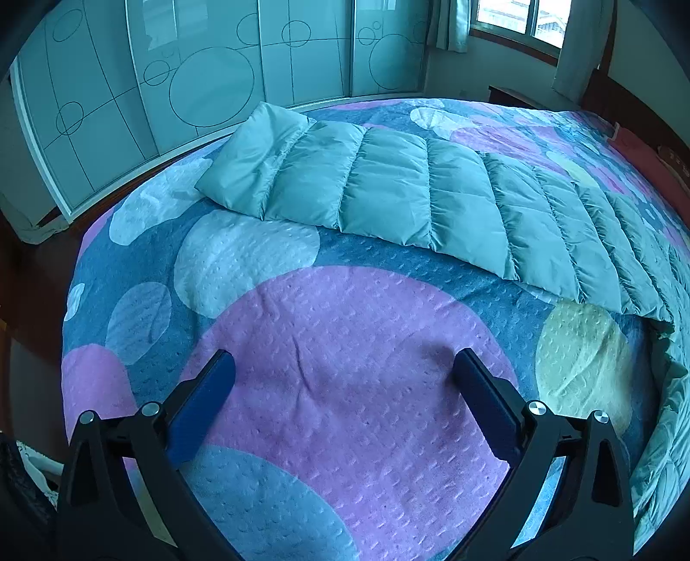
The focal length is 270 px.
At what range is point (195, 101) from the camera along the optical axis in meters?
1.114

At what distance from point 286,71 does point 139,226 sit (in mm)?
1689

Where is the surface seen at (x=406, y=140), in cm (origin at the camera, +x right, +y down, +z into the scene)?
(4.8, -11.0, 18.8)

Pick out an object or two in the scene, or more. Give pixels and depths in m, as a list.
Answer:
- bedspread (242, 258): 0.137 m
- pale green quilted puffer garment (431, 194): 0.152 m

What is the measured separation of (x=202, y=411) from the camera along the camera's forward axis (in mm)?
75

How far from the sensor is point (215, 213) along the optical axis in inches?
6.20

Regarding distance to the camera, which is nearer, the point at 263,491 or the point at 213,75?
the point at 263,491

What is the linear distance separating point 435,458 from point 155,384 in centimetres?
12.7

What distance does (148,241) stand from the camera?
0.147 m

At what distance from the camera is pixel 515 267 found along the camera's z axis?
0.412 feet

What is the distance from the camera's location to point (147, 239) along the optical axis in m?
0.148

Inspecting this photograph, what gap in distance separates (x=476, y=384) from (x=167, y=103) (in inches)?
69.92

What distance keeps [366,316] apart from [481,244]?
0.243ft

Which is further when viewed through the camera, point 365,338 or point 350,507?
point 365,338

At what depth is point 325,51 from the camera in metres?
1.248

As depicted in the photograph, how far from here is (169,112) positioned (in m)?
1.075

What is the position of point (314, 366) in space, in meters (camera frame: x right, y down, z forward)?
(-0.013, 0.036, 0.106)

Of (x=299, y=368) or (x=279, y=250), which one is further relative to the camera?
(x=279, y=250)
